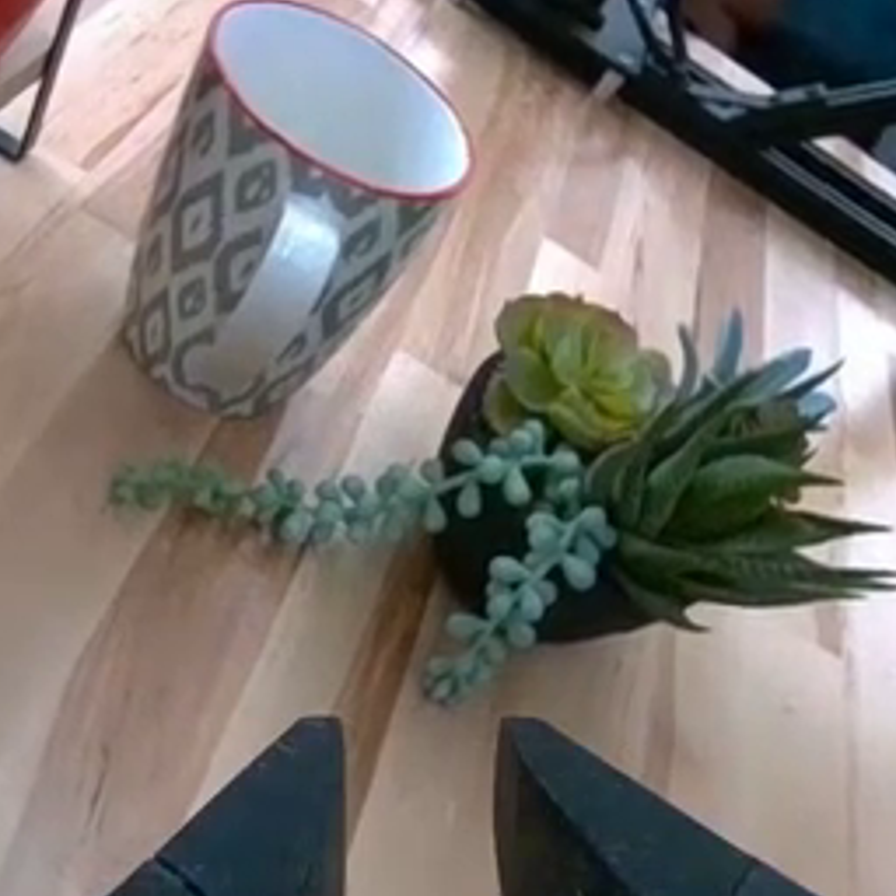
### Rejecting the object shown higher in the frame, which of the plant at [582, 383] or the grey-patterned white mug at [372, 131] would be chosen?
The plant

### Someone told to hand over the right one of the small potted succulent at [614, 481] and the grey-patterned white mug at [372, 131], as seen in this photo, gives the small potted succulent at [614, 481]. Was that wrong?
No

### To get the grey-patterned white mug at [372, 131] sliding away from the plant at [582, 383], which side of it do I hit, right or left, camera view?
Right

